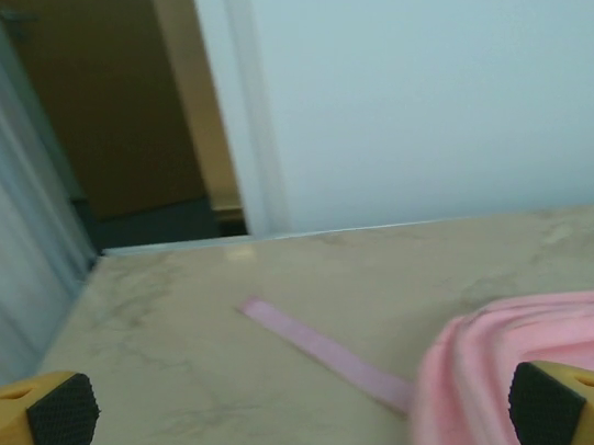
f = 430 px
- Could you check if the pink strap located at [321, 353] is closer to the camera than 20 cm?
- No
- Please compare point [395, 417] and point [525, 100] and say which is nearer to the camera. Tell me briefly.
- Point [395, 417] is nearer.
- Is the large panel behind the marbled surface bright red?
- No, the panel behind the surface is a pale bluish white.
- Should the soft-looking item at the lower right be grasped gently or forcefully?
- Gently
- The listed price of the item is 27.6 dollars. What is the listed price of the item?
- The listed price of the item is 27.6 dollars.
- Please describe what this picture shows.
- The picture shows a slightly blurry view of a marbled beige surface holding a flat pink strip and a pink fabric-like item, with a pale panel and a brown door-like area behind it and dark gripper tips at the lower corners.
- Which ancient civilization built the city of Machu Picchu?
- The Inca civilization
- I want to know how far point [23, 230] is from the camera. Tell me briefly.
- I'd estimate 51.3 cm.
